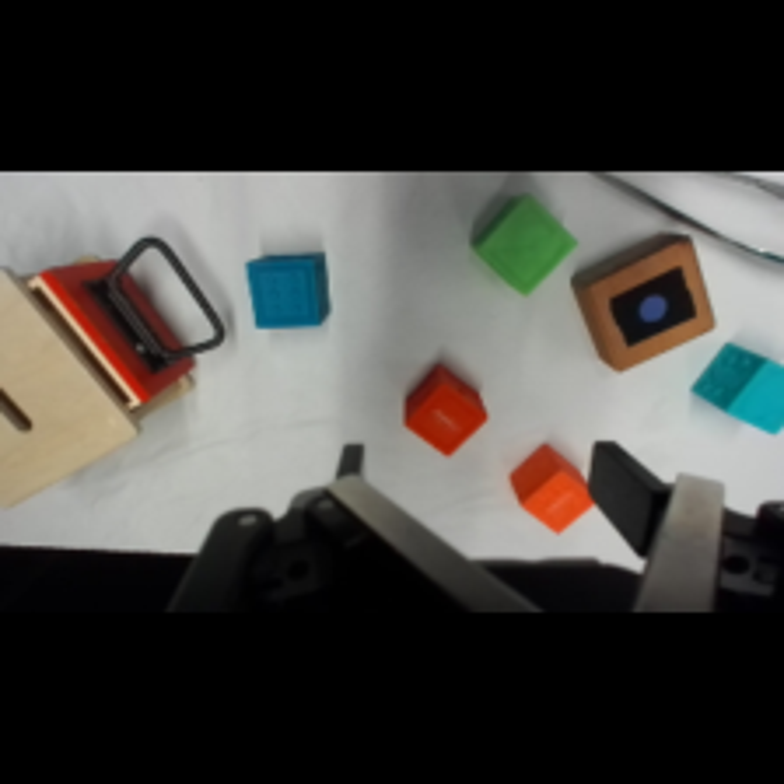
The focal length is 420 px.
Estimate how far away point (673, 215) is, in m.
0.351
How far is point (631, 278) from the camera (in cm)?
34.4
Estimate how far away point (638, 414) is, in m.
0.430
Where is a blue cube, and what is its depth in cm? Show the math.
Location: (288, 292)
Edges: (288, 257), (288, 327)
Size in the image = 327 - 257 = 70 px
Actual size ≈ 5.6 cm
Depth = focal length · actual size / size in the image = 420 · 5.6 / 70 = 33.6 cm
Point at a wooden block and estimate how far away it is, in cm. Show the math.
Location: (649, 299)
Edges: (626, 254), (667, 350)
Size in the image = √((667 - 626)² + (350 - 254)²) = 104 px
Actual size ≈ 9.1 cm
Depth = focal length · actual size / size in the image = 420 · 9.1 / 104 = 36.8 cm
